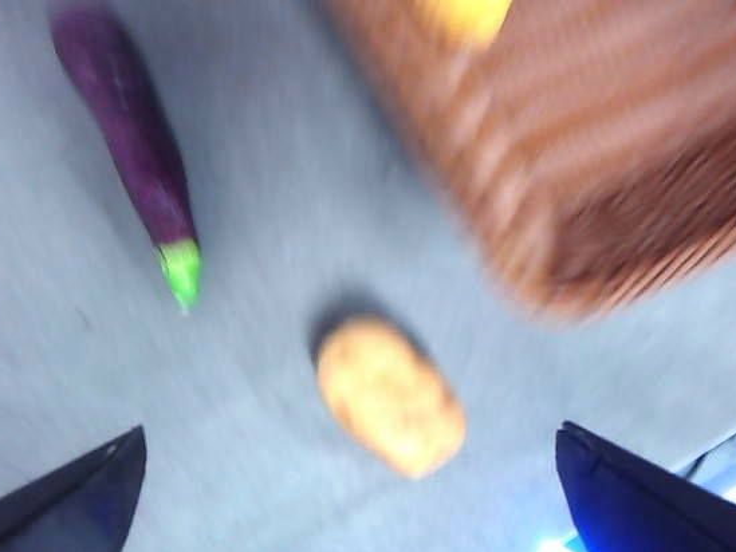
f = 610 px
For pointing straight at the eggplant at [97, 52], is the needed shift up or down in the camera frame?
Up
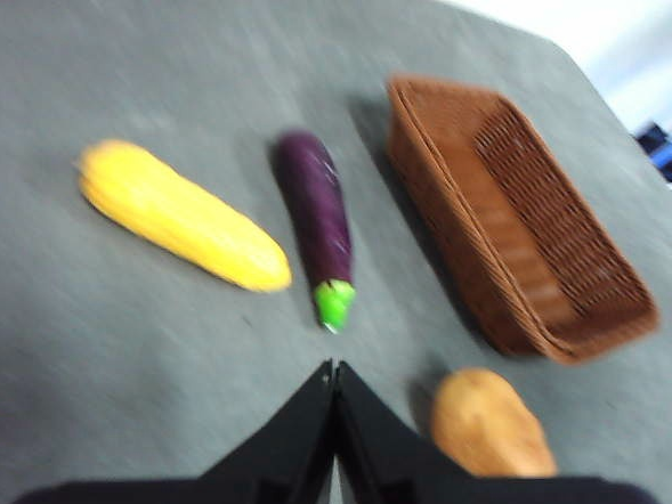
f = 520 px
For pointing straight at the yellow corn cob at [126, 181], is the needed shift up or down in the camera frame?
Up
